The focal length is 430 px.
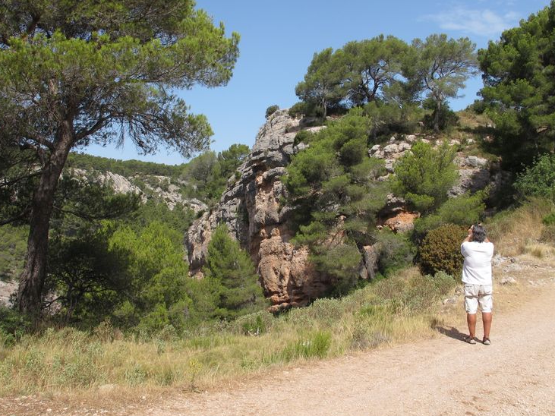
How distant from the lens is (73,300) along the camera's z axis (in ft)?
32.6

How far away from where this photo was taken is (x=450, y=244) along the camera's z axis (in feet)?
40.5

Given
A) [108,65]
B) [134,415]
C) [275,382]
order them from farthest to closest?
1. [108,65]
2. [275,382]
3. [134,415]

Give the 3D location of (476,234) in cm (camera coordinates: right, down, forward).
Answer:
(265, 35, 572)

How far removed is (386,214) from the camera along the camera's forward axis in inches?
928

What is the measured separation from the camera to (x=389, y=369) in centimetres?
467

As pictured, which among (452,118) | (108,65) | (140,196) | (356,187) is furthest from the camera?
(452,118)

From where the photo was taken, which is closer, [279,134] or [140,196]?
[140,196]

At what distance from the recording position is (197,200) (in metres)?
65.6

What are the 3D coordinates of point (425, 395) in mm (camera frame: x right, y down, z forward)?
(1315, 1670, 3817)

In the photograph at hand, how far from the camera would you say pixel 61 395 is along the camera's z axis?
3.71 meters

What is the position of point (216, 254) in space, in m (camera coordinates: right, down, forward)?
(-3.57, 2.74, 24.95)

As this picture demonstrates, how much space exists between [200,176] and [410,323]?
6425 cm

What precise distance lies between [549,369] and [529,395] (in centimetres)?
91

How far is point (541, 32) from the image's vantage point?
2105 cm

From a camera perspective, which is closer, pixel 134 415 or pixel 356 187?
pixel 134 415

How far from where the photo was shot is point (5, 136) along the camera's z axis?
7.48m

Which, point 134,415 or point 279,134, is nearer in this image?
point 134,415

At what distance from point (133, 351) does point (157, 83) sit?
487cm

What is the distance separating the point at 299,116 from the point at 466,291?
27.2 meters

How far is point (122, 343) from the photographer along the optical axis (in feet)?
21.4

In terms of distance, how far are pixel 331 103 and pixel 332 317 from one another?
85.0 feet

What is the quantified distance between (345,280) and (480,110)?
1159cm
